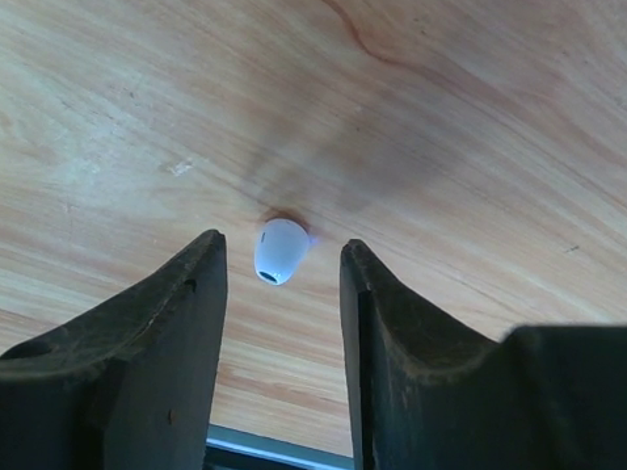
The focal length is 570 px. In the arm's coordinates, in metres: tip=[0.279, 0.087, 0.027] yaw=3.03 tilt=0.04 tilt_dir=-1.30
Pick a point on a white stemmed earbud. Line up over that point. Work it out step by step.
White stemmed earbud: pixel (283, 239)
Going straight down, the gripper lands at: (283, 201)
Error right in the image ≈ 0.000 m
Error up in the image ≈ -0.008 m
Image right, in the arm's axes = (cos(yaw), sin(yaw)) = (cos(3.03), sin(3.03)) = (-0.994, 0.111)
Image up, in the arm's axes = (-sin(yaw), cos(yaw)) = (-0.111, -0.994)
Move = error right · image right + error up · image up = 0.000 · (-0.994, 0.111) + (-0.008) · (-0.111, -0.994) = (0.001, 0.008) m
New position = tip + move = (0.279, 0.087) + (0.001, 0.008) = (0.280, 0.095) m
Distance to move = √(0.001² + 0.008²) = 0.008 m
Lined up to begin with (within 0.02 m)? 0.008 < 0.02, so yes
